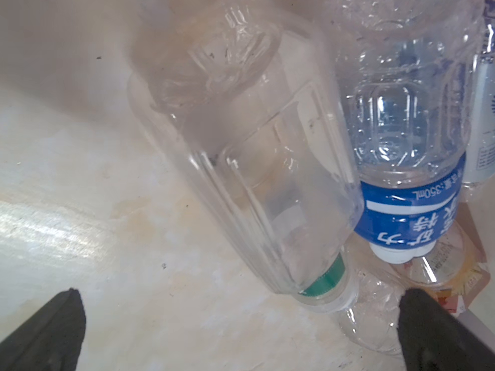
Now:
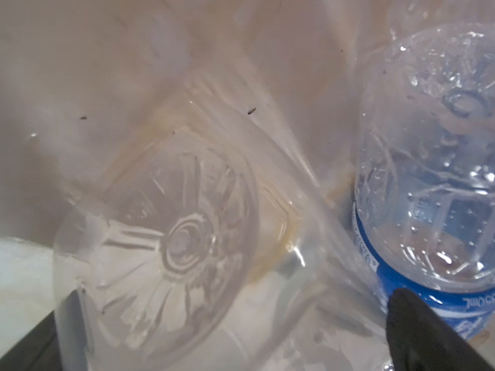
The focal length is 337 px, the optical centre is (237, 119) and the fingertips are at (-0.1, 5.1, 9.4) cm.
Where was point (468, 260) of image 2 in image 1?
[405, 150]
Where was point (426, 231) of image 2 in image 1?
[368, 130]
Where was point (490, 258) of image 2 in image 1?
[419, 144]
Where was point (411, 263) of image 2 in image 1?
[364, 163]
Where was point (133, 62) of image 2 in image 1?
[129, 16]
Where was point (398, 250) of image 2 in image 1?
[354, 155]
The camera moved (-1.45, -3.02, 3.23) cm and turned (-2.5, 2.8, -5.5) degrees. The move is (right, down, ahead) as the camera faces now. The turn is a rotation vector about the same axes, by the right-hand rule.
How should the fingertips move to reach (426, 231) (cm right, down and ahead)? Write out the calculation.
Same point in image 1: (368, 130)
Lens distortion: small
Corrected for the turn = (368, 130) rotated by (2.5, -2.8, 5.5) degrees = (348, 127)
Disparity in y = 127 − 231 = -104 px
Pixels from centre = 127 − 119 = 8 px
Depth = (focal length × move down − pixels from centre × move ahead) ÷ disparity = (337 × (-3.02) − 8 × 3.23) ÷ (-104) = (-1017.74 − 25.84) ÷ (-104) = -1043.58 ÷ (-104) = 10.0 cm
Right of the camera ≈ 5.6 cm
Down from the camera ≈ 3.1 cm
From the fingertips = (right, down, depth) − fingertips = (5.6, 3.1, 10.0) − (-0.1, 5.1, 9.4) = (5.7, -2.0, 0.6) cm
Is that point where the fingertips would close? no
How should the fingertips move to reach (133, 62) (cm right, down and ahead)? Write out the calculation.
Same point in image 1: (129, 16)
Lens distortion: small
Corrected for the turn = (129, 16) rotated by (2.5, -2.8, 5.5) degrees = (120, -13)
Disparity in y = -13 − 62 = -75 px
Pixels from centre = -13 − 119 = -132 px
Depth = (focal length × move down − pixels from centre × move ahead) ÷ disparity = (337 × (-3.02) − (-132) × 3.23) ÷ (-75) = (-1017.74 − (-426.36)) ÷ (-75) = -591.38 ÷ (-75) = 7.9 cm
Right of the camera = (x − centre x) × depth ÷ focal length = (133 − 237) × 7.9 ÷ 337 = -2.4 cm
Down from the camera = (y − centre y) × depth ÷ focal length = (62 − 119) × 7.9 ÷ 337 = -1.3 cm
From the fingertips = (right, down, depth) − fingertips = (-2.4, -1.3, 7.9) − (-0.1, 5.1, 9.4) = (-2.3, -6.4, -1.5) cm
Is that point where the fingertips would close? no
